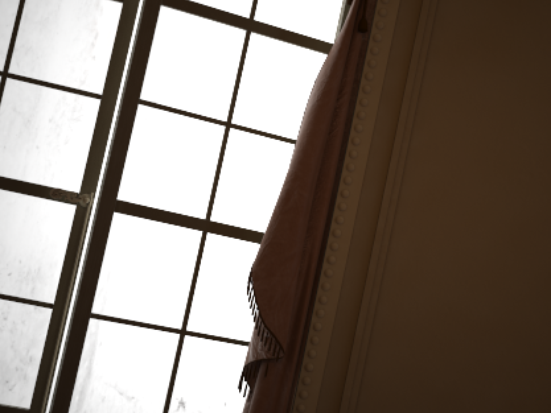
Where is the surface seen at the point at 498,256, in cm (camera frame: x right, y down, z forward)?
(64, 14, 331)

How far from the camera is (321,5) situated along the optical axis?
3.63 m

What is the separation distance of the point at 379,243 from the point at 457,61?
0.58m

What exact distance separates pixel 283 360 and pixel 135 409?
1.57 feet

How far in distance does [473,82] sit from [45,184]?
1.28m

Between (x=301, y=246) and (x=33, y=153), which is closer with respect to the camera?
(x=301, y=246)

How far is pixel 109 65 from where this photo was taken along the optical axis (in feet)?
11.5

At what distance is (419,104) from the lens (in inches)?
133

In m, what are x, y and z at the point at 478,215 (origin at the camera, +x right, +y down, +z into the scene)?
(0.58, 0.03, 3.33)

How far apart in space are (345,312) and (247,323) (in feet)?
1.17

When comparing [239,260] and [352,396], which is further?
[239,260]

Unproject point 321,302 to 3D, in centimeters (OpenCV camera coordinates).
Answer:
(13, 27, 333)

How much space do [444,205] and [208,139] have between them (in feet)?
2.40

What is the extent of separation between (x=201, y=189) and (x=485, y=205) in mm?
841

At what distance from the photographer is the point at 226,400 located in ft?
11.6

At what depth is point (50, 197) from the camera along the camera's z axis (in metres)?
3.48

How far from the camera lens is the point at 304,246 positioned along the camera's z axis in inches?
130

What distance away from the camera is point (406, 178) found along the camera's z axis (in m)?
3.36

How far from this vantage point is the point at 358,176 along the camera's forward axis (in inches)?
133

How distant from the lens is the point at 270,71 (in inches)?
141
